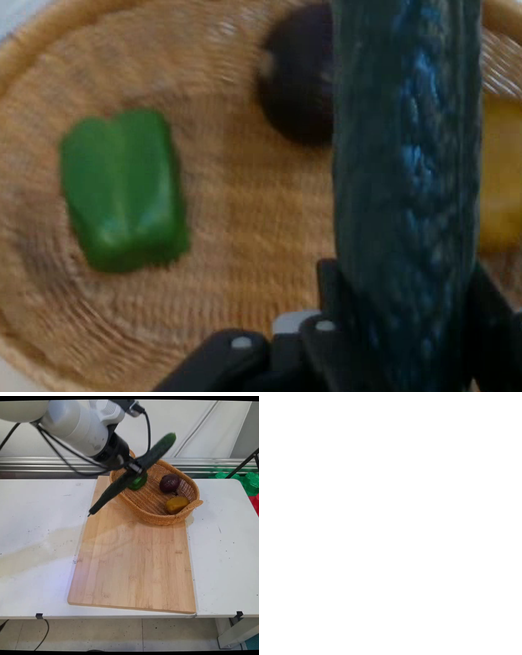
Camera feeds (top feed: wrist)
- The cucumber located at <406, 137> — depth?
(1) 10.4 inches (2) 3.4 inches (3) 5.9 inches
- (3) 5.9 inches
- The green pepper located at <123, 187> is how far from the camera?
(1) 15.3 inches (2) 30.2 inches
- (1) 15.3 inches
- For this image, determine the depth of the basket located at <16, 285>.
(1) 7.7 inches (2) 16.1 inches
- (2) 16.1 inches
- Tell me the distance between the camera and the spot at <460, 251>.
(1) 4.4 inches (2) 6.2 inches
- (2) 6.2 inches
